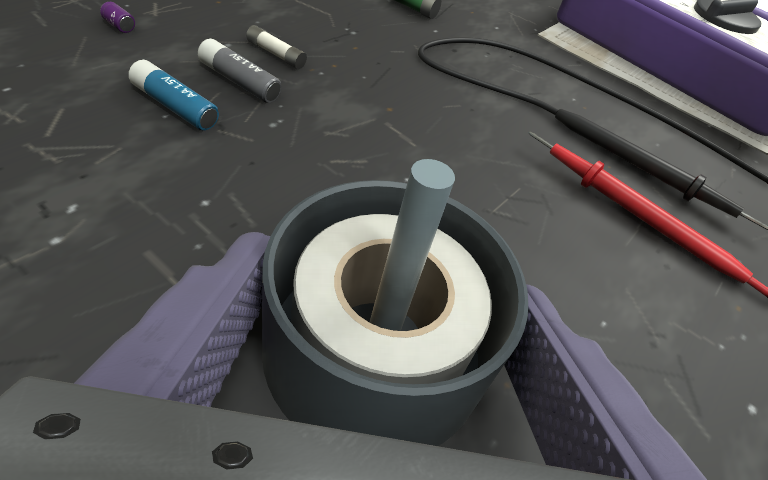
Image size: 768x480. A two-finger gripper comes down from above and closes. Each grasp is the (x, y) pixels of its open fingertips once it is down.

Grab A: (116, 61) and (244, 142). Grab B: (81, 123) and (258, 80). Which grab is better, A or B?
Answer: A

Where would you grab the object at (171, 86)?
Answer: [[143, 117], [199, 88]]

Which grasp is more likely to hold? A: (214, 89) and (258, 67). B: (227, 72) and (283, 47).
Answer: A

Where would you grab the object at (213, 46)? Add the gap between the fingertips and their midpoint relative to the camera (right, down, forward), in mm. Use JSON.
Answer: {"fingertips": [[195, 51], [278, 107]], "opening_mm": 65, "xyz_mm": [-79, -86, 284]}

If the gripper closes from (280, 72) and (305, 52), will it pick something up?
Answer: Yes

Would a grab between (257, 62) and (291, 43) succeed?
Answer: Yes

